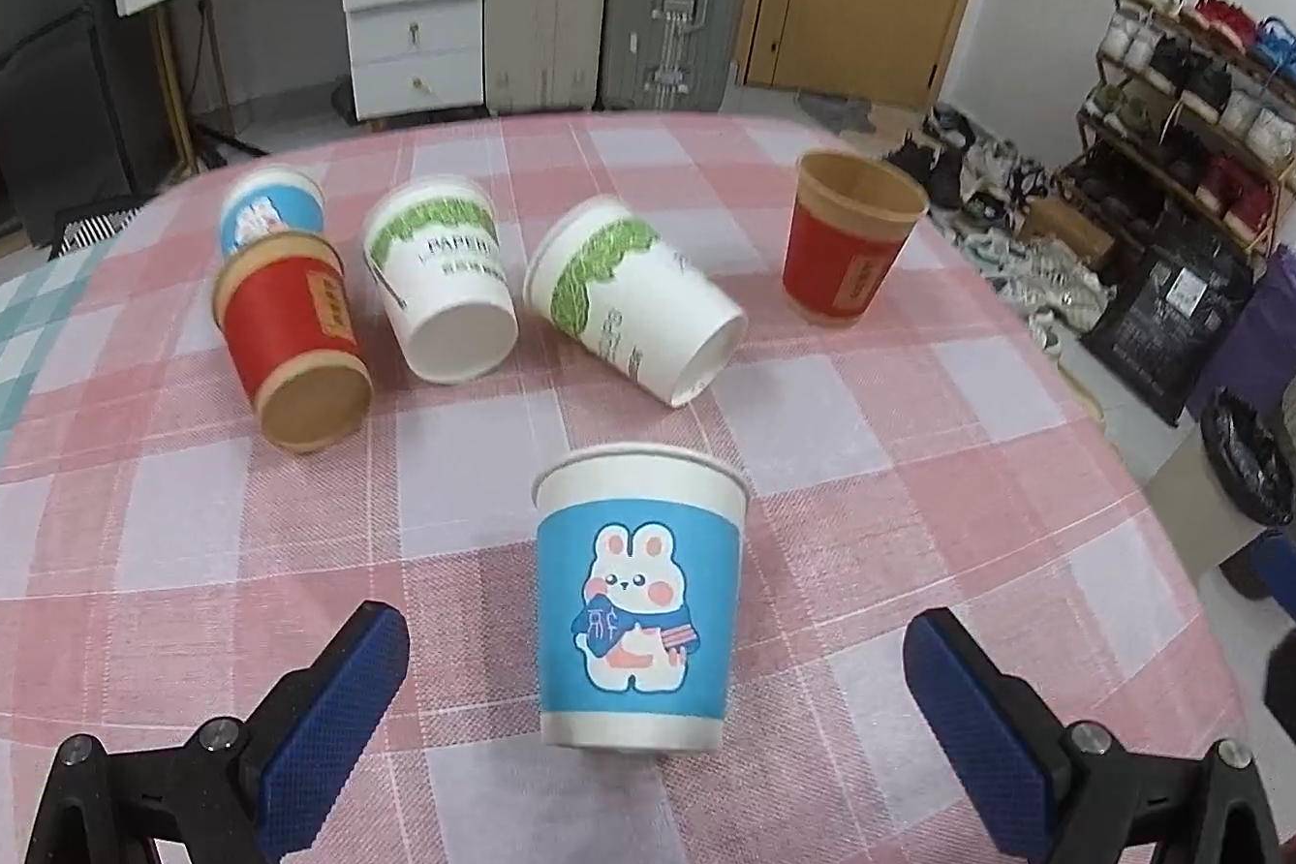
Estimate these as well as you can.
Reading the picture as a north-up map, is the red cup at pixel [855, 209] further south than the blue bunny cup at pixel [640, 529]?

no

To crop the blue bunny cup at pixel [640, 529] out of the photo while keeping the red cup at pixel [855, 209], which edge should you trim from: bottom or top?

bottom

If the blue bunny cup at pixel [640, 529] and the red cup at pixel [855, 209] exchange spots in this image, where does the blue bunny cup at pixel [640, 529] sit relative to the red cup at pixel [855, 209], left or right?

right

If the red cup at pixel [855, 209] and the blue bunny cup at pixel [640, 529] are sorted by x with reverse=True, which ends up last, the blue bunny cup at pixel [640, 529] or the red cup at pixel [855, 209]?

the blue bunny cup

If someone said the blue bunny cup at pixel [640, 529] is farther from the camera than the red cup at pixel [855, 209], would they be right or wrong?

wrong

